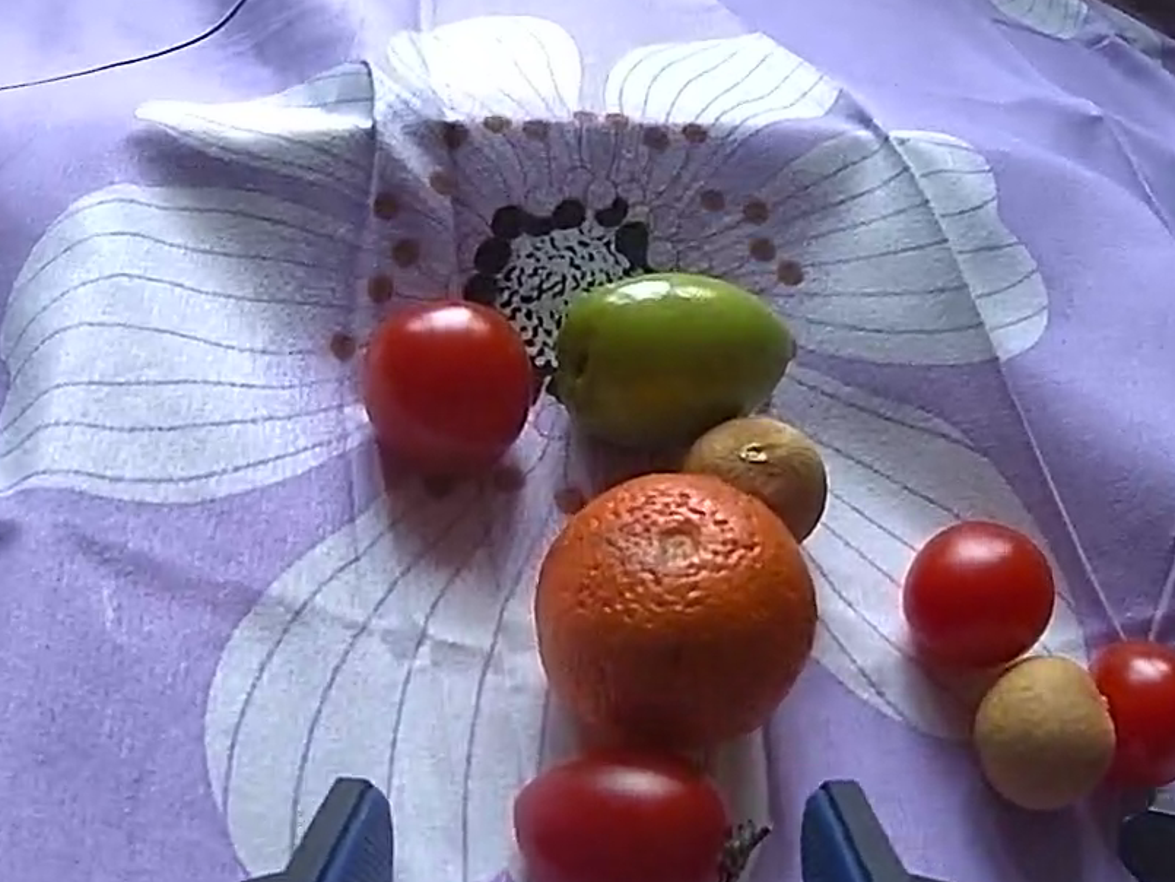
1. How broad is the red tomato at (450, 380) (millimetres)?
31 mm
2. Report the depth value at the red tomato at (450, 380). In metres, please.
0.149 m
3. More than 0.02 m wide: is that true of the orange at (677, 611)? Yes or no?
Yes
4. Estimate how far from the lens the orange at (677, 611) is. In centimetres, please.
11.8 cm
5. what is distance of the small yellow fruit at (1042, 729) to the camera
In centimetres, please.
13.3 cm
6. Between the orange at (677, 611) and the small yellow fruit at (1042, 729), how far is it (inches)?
2.6 in
